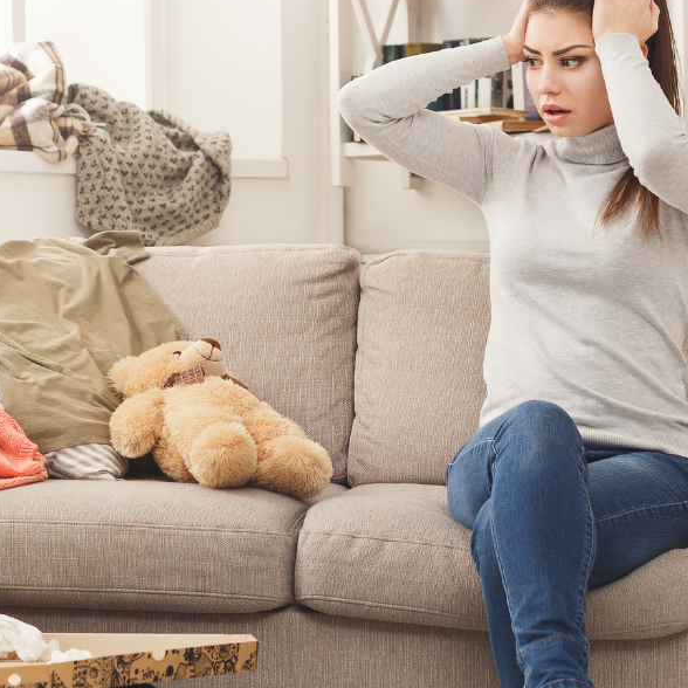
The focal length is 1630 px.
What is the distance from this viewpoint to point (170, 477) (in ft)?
8.10

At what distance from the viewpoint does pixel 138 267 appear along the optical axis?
286 centimetres

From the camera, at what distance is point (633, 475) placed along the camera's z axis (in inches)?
79.9

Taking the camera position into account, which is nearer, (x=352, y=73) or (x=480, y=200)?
(x=480, y=200)

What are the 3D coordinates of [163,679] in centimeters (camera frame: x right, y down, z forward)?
(-20, 38, 182)

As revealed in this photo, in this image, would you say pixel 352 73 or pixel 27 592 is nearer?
pixel 27 592

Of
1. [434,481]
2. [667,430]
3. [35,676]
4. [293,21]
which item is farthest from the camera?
[293,21]

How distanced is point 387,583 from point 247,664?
0.94ft

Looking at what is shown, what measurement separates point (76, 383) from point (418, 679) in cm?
78

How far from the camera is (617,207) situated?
84.5 inches

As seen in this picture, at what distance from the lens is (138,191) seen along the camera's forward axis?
3524 millimetres

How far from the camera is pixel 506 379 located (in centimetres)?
217

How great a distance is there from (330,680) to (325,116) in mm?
2048

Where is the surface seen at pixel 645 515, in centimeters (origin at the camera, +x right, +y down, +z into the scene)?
(37, 21, 201)

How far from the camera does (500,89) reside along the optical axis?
3.53m

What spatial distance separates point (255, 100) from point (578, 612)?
227 cm

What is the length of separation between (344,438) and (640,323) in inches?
27.7

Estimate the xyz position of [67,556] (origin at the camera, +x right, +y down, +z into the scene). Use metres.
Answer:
(-0.37, 0.29, 2.19)

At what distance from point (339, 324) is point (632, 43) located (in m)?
0.82

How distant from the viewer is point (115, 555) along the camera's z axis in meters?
2.18

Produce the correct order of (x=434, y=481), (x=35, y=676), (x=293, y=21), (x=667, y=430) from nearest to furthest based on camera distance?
1. (x=35, y=676)
2. (x=667, y=430)
3. (x=434, y=481)
4. (x=293, y=21)

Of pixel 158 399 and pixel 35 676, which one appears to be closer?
pixel 35 676

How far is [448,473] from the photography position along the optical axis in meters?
2.17
